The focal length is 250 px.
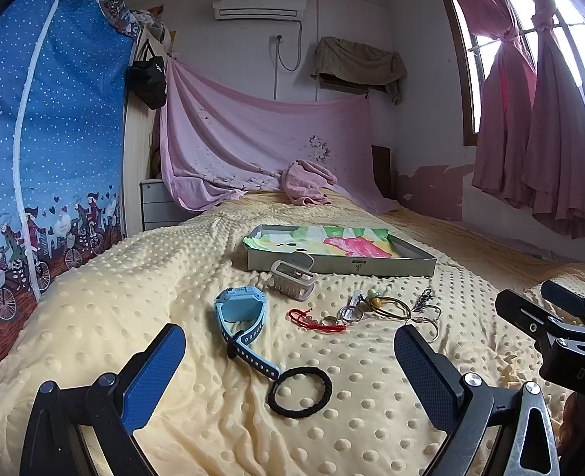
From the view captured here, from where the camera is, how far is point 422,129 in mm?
1568

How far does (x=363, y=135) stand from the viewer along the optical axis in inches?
76.34

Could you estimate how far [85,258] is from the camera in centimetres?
72.5

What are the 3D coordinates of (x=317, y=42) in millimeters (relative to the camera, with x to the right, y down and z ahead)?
(221, -1742, 1722)

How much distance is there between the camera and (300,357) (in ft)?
0.730

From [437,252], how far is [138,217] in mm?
1595

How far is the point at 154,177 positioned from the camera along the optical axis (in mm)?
1508

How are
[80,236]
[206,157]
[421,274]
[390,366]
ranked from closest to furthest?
[390,366] → [421,274] → [80,236] → [206,157]

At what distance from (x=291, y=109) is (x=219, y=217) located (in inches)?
55.66

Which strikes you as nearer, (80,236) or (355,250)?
(355,250)

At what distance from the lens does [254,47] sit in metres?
1.683

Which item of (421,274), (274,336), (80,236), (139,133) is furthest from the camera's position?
(139,133)

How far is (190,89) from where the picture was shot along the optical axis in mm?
1599

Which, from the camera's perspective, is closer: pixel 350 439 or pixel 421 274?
pixel 350 439

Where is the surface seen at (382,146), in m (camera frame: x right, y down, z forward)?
(0.782, -0.807, 1.987)

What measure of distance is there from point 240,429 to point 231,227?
1.761ft

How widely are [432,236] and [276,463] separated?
1130 mm

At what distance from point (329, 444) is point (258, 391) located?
0.242 feet

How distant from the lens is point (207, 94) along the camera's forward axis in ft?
5.420

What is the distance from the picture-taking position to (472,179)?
1059mm

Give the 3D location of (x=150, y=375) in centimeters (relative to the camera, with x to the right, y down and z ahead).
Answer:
(-5.0, 4.7, 6.8)

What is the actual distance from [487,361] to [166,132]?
1.887 m

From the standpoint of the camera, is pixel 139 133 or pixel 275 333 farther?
pixel 139 133
